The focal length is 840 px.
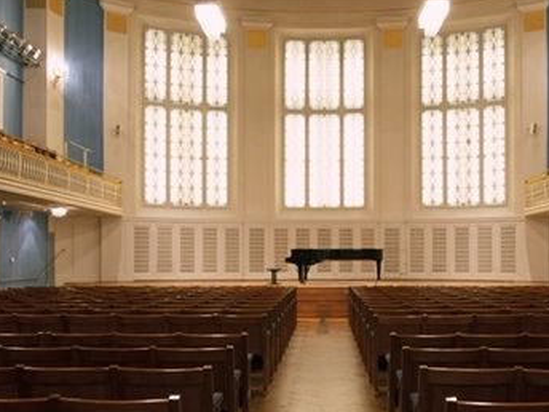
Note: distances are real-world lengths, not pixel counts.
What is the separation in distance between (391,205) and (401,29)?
217 inches

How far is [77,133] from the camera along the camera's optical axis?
79.0ft

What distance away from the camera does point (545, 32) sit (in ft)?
78.4

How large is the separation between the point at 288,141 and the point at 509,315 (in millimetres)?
19421

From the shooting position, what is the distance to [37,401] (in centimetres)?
356

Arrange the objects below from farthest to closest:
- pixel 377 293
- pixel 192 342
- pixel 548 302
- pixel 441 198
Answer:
1. pixel 441 198
2. pixel 377 293
3. pixel 548 302
4. pixel 192 342

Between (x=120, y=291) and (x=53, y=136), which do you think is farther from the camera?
(x=53, y=136)

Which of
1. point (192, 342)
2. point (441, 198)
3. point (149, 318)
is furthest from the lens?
point (441, 198)

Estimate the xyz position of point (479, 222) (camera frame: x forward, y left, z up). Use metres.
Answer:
(24.95, -6.16, -0.51)

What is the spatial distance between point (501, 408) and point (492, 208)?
2234 centimetres

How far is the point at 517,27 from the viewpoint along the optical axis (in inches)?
962

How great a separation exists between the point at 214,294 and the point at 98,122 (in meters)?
12.4

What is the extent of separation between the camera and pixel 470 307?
987 cm

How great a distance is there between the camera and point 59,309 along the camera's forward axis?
9474 millimetres

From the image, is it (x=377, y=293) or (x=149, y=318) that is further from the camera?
(x=377, y=293)

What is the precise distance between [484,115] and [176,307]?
17776mm

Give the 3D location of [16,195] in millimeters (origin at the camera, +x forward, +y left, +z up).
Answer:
(17244, 5193, 217)

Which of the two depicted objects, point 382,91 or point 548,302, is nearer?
point 548,302

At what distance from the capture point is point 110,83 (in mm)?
24855

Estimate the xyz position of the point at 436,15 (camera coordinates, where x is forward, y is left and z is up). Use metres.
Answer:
(14.37, -2.82, 3.32)

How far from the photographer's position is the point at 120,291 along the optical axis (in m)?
15.5

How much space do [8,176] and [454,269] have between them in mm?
14042

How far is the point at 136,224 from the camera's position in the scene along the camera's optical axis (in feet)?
82.5
